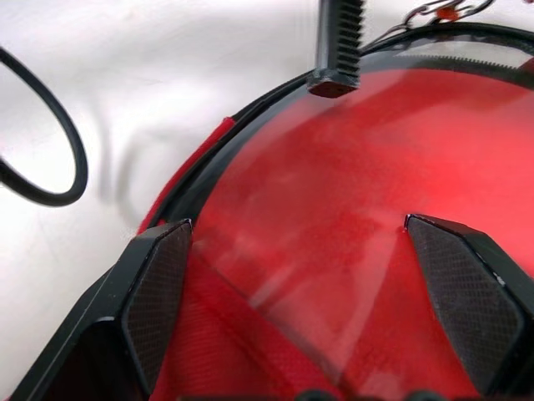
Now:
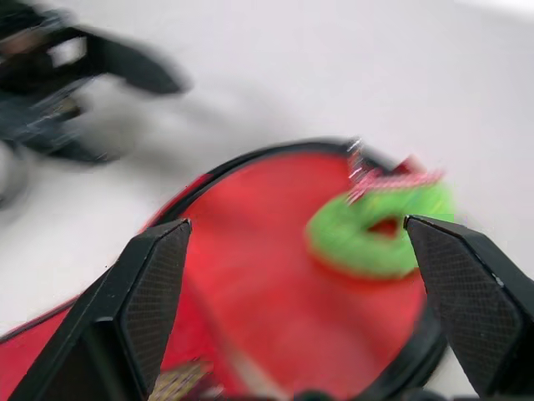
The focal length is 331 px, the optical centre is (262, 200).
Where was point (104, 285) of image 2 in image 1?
on the gripper
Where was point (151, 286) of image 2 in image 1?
on the gripper
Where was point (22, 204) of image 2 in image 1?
out of view
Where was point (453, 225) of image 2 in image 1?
on the gripper
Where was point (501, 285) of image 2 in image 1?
on the gripper
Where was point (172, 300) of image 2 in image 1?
on the gripper
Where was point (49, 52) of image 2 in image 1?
out of view
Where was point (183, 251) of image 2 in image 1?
on the gripper
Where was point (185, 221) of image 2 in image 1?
on the gripper
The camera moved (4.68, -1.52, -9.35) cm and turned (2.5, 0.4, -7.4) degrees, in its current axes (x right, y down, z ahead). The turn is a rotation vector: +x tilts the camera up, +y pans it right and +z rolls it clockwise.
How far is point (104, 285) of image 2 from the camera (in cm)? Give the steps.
In image 1: it moves with the camera, so can't triangulate
Depth ≈ 6.5 cm
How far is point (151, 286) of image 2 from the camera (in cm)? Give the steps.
In image 1: it moves with the camera, so can't triangulate
Depth ≈ 7.1 cm
